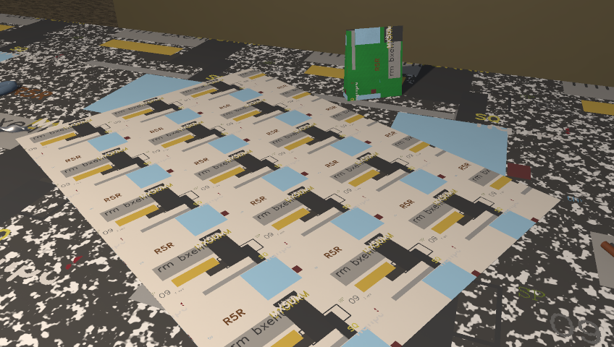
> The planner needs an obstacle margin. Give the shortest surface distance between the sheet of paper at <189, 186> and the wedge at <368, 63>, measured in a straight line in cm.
About 1.2 centimeters
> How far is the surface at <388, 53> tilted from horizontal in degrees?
About 78 deg
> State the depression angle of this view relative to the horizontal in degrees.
About 33 deg
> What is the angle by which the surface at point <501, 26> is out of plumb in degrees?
About 0 deg
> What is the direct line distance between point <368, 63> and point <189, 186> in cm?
About 18.6 centimeters
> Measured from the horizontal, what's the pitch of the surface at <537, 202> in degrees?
About 0 deg
